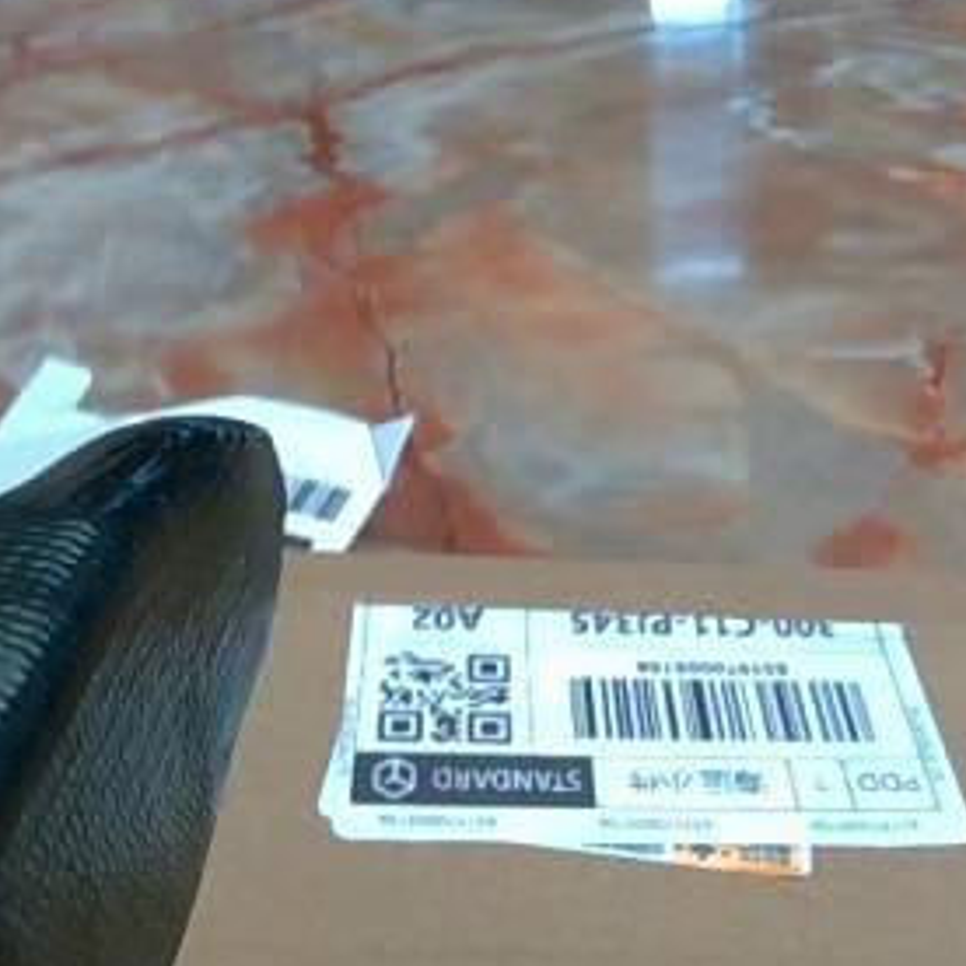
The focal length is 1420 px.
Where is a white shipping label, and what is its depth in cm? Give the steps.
Pixel: (649, 722)
Endpoints: (339, 715), (947, 754)
Apparent size = √((947 − 339)² + (754 − 715)²) = 609 px
Physical size ≈ 9.6 cm
Distance from the camera = focal length × physical size ÷ apparent size = 1420 × 9.6 ÷ 609 = 22.4 cm
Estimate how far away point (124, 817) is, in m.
0.072
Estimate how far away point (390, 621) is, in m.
0.238
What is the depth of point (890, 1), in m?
0.716
